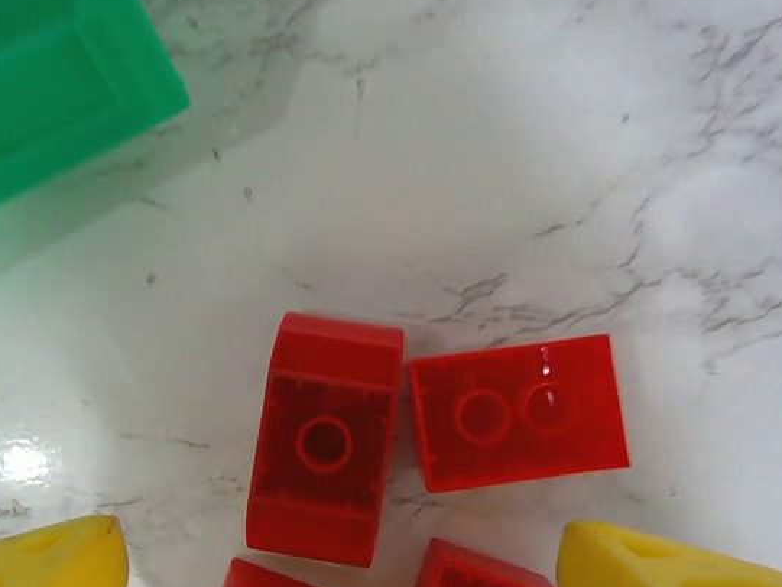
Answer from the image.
Q1. Measure the width of the small red two-stud plastic brick at (528, 411) from the image. I need it in millimetres. Format: JSON
A1. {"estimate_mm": 31}

Q2. Guess the length of the small red two-stud plastic brick at (528, 411). I need it in millimetres. Format: JSON
A2. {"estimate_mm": 47}

Q3. Where along the depth axis is the small red two-stud plastic brick at (528, 411), counting from the camera in millimetres? Format: JSON
A3. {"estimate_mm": 135}

